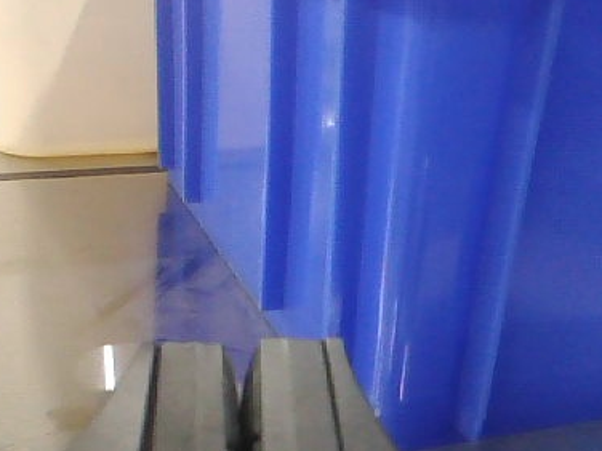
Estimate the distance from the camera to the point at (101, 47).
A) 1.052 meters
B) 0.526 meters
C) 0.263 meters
B) 0.526 meters
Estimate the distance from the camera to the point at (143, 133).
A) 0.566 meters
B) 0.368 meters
A) 0.566 meters
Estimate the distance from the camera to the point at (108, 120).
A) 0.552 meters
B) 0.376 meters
A) 0.552 meters
